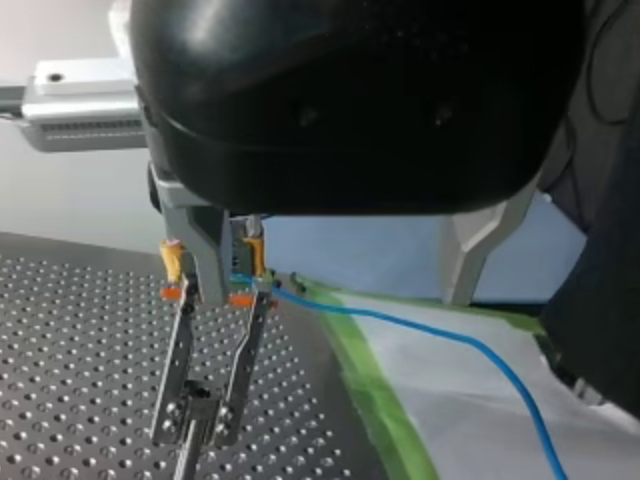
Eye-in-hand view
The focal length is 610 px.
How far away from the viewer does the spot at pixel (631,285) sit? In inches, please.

27.0 in

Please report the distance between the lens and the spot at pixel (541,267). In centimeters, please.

90.3 cm

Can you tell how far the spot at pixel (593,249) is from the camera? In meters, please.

0.768 m

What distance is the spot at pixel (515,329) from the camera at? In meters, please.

0.778 m

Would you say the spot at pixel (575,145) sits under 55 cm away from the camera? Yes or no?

no

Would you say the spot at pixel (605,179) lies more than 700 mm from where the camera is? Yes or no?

yes

